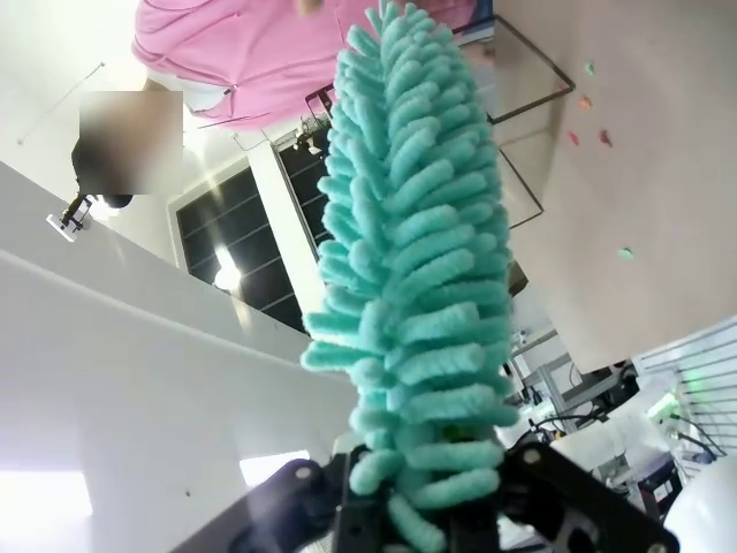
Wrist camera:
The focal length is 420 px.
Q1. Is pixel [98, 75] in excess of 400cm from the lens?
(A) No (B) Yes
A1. (A) No

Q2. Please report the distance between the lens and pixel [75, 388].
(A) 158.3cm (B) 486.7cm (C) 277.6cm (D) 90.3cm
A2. (A) 158.3cm

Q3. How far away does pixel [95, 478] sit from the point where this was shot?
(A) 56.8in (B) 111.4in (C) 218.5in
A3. (A) 56.8in

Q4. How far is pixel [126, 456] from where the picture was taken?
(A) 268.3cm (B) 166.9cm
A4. (B) 166.9cm

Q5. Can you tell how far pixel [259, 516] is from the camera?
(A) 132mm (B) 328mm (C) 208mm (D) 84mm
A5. (D) 84mm

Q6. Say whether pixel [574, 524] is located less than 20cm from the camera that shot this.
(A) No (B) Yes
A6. (B) Yes

